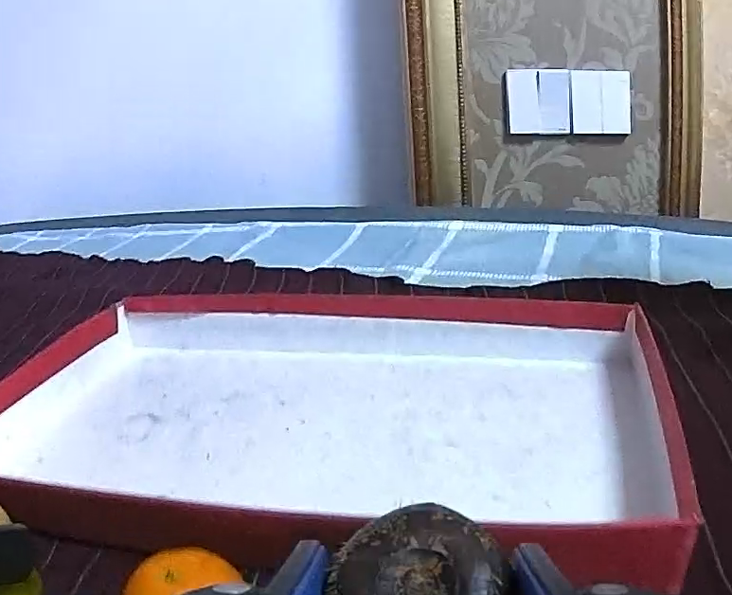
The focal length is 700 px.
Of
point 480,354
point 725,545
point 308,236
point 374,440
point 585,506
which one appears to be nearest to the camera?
point 725,545

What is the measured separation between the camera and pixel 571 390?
0.344 metres

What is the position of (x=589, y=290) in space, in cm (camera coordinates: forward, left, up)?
(45.4, -14.8, 0.7)

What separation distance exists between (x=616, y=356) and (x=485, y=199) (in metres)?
0.624

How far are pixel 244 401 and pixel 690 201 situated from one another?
2.659ft

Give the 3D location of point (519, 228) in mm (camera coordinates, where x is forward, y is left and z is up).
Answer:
(619, -135, 63)

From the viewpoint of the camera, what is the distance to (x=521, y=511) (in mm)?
259

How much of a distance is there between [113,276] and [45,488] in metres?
0.389

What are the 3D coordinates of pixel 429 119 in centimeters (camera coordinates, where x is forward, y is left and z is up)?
(91.9, -8.1, 23.7)

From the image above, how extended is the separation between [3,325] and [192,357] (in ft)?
0.726

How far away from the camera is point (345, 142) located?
1045 mm

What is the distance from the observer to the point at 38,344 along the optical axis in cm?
48.0

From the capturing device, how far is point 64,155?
107.0 centimetres

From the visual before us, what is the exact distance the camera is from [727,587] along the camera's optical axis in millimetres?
204

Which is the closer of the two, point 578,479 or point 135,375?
point 578,479

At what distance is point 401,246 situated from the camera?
0.617 m

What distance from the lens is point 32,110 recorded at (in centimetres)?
104.7

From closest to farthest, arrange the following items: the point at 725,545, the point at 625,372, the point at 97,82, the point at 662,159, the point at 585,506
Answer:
1. the point at 725,545
2. the point at 585,506
3. the point at 625,372
4. the point at 662,159
5. the point at 97,82

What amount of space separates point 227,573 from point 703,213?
39.46 inches

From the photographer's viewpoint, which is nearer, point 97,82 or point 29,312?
point 29,312

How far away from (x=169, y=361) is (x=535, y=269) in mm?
284

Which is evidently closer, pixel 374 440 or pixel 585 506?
pixel 585 506

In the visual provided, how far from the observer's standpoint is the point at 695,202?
944 mm
